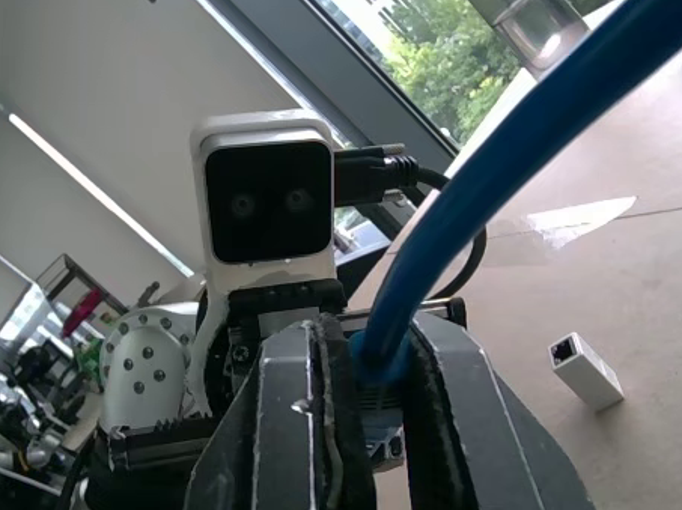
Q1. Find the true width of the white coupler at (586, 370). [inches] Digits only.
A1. 0.8

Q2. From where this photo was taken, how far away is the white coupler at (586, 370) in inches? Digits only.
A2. 11.1

